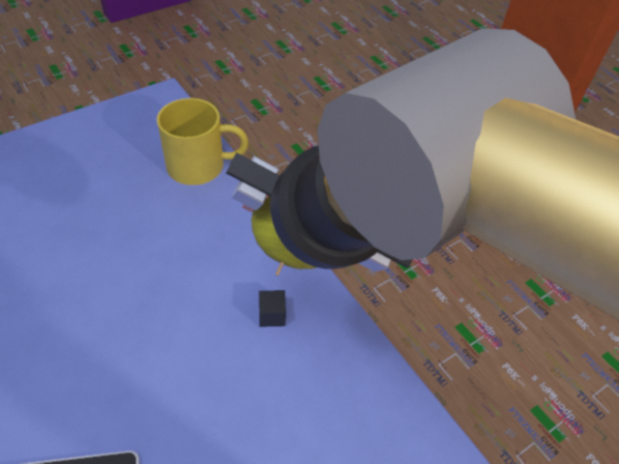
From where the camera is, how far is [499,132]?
7.79 inches

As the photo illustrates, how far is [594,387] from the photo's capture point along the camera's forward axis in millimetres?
1405

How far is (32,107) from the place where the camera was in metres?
1.924

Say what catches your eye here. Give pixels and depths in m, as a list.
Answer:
- cube [272,308]: 0.651 m

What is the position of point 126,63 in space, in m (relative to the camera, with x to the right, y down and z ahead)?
(-0.658, -0.606, 2.099)

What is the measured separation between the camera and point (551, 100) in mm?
218

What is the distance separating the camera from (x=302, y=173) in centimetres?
32.9

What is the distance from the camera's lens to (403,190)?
8.26 inches

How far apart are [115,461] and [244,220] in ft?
1.078

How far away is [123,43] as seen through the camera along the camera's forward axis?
7.125ft

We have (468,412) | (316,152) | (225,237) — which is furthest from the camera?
(468,412)

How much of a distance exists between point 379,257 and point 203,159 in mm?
444

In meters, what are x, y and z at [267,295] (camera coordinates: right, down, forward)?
(-0.048, 0.072, 0.662)

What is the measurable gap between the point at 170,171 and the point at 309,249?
507 millimetres

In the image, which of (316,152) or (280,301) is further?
(280,301)

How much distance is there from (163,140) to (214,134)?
0.065 meters

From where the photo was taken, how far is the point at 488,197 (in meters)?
0.197

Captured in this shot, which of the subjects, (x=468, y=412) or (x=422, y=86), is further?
(x=468, y=412)
